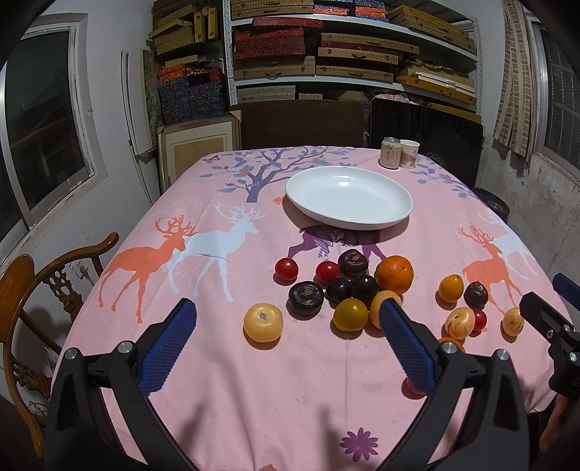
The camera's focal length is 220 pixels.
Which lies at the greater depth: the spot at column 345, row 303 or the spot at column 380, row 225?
It would be the spot at column 380, row 225.

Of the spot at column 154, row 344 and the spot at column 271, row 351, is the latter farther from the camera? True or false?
True.

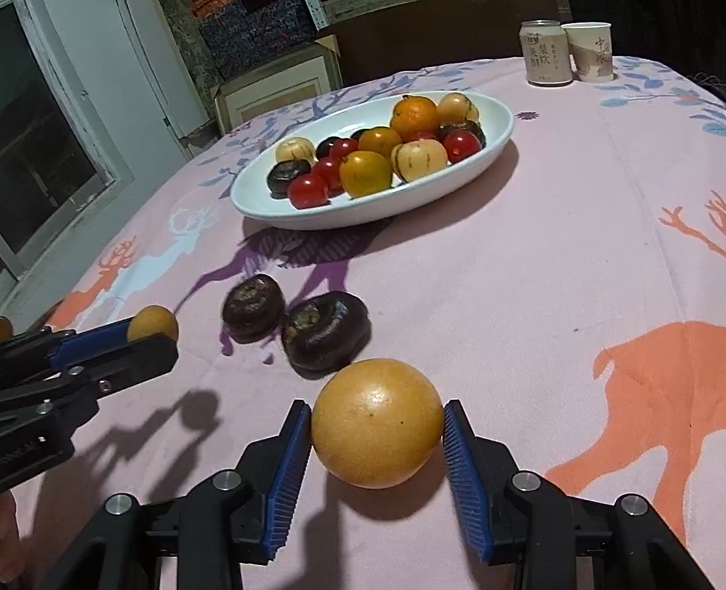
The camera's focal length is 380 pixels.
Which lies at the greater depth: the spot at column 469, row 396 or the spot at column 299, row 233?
It would be the spot at column 299, row 233.

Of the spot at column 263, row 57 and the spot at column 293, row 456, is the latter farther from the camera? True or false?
False.

